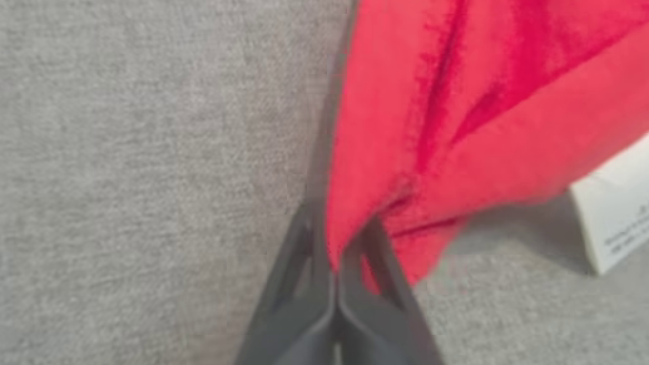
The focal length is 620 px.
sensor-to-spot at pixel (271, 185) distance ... 11.9 cm.
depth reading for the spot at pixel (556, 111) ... 11.3 cm.
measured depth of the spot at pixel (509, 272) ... 12.6 cm.
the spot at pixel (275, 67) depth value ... 12.7 cm.
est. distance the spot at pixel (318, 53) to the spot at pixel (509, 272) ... 6.0 cm.
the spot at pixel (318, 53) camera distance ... 13.0 cm.
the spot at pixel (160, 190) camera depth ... 11.4 cm.
